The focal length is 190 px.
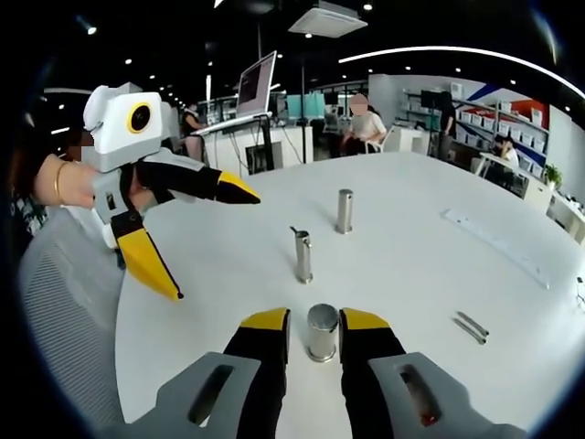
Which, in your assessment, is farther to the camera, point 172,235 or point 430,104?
point 430,104

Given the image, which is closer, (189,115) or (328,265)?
(328,265)

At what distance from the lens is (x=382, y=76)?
4.466m

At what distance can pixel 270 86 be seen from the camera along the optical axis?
0.527m

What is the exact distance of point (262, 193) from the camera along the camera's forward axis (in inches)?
16.95

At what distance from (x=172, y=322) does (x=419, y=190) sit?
0.549 metres

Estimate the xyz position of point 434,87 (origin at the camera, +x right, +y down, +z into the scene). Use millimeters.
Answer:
(3566, -3731, 3390)

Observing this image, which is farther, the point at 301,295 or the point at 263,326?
the point at 301,295

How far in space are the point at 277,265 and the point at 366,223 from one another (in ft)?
0.533

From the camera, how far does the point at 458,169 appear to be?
0.653m

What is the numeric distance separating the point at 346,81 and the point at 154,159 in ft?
20.780

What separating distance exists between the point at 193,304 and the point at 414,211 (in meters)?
0.395

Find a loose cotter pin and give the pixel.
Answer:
(475, 326)

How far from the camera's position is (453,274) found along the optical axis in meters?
0.195

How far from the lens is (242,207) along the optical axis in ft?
1.236

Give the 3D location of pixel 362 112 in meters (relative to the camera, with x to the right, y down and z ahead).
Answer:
(0.728, -1.403, 2.077)

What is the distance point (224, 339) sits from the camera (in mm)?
149

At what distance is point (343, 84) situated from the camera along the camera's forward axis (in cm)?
463.2
